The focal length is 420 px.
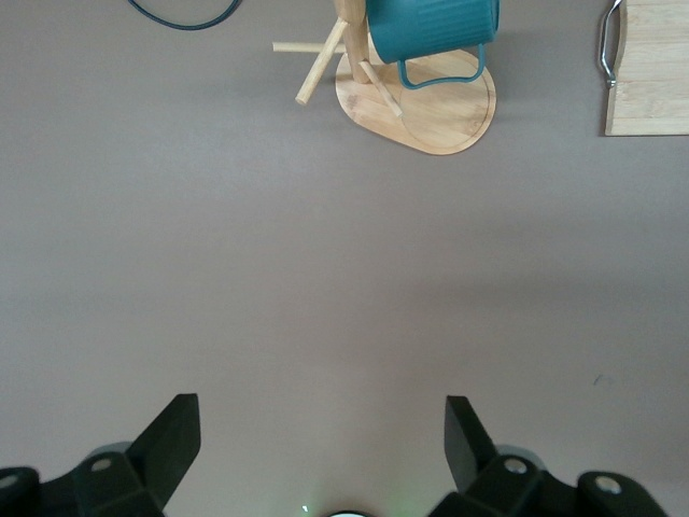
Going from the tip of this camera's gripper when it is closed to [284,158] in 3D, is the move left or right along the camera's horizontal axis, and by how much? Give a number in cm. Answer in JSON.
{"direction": "left", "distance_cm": 8.0}

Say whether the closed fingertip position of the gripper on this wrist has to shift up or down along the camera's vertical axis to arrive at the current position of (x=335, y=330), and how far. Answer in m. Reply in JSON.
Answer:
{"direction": "down", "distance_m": 0.040}

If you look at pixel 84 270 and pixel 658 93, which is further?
pixel 84 270

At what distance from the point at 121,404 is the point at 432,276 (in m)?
0.550

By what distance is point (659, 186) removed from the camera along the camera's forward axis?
0.569m

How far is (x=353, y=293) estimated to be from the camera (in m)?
0.626

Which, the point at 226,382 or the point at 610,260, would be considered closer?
the point at 610,260

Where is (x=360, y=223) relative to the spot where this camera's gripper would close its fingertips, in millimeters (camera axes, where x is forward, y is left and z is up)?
(441, -28, 120)

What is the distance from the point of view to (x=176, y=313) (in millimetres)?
650

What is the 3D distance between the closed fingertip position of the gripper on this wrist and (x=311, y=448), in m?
0.572

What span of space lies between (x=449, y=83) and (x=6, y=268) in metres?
0.725

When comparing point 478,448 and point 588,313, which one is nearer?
point 478,448

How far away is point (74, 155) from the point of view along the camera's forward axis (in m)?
0.613

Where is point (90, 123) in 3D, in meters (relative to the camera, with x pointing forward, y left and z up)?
(0.602, 0.374, 0.204)

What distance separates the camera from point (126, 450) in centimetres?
11.6

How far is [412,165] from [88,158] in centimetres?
47.5

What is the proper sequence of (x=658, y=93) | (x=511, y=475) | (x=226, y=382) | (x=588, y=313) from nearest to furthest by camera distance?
(x=511, y=475) → (x=658, y=93) → (x=588, y=313) → (x=226, y=382)

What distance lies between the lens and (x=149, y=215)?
24.53 inches

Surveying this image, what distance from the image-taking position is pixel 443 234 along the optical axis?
0.601m

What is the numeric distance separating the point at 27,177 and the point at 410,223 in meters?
0.578

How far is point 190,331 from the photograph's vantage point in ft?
2.146

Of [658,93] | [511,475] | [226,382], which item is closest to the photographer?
[511,475]

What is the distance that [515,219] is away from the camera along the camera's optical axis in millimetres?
590

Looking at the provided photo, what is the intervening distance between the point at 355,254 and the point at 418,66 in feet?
0.884

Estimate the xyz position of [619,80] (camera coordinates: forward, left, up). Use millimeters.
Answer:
(533, -350, 236)

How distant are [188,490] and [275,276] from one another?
0.414 metres

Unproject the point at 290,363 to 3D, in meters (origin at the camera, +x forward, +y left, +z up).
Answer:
(0.654, 0.091, -0.157)
